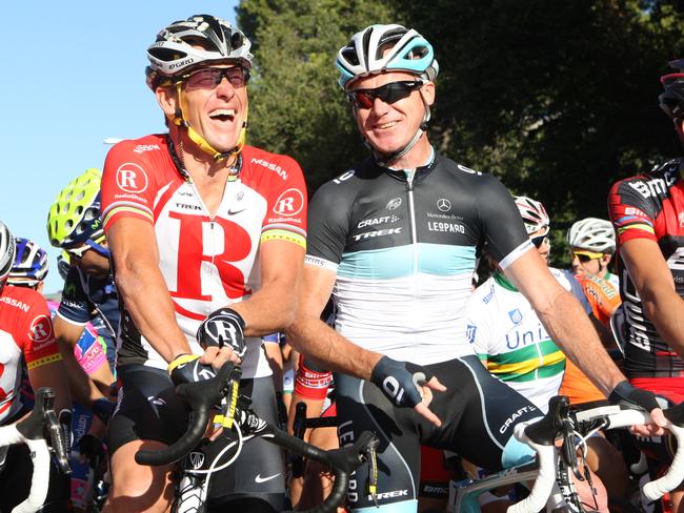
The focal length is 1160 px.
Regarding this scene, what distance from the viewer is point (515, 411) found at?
5.17 m

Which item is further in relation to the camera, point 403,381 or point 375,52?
point 375,52

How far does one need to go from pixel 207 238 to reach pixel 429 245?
1.11 metres

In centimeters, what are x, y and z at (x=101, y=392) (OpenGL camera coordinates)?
(-179, -102, -863)

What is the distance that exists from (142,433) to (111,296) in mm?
3652

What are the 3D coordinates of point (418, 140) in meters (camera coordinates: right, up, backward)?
(0.38, 0.58, -5.80)

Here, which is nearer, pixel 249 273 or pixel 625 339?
pixel 249 273

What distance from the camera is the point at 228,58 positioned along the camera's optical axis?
5.19 m

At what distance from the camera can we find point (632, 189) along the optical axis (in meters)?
6.19

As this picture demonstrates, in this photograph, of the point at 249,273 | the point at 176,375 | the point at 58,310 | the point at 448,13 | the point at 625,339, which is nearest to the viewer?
the point at 176,375

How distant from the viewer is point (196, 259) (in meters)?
5.08

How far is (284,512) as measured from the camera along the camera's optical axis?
4613 mm

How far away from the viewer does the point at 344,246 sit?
18.4 feet

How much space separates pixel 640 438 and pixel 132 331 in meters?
2.69

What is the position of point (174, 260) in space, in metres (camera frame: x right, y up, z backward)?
(-0.73, -0.02, -5.07)

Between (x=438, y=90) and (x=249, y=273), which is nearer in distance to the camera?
(x=249, y=273)

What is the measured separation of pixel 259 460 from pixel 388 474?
0.65m

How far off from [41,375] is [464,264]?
2345 millimetres

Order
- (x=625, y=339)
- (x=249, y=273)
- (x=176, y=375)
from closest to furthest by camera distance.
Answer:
(x=176, y=375) → (x=249, y=273) → (x=625, y=339)

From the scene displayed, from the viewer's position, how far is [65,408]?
619 cm

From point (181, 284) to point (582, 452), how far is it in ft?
6.09

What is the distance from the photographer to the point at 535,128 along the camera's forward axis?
2742cm

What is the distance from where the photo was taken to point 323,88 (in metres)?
41.9
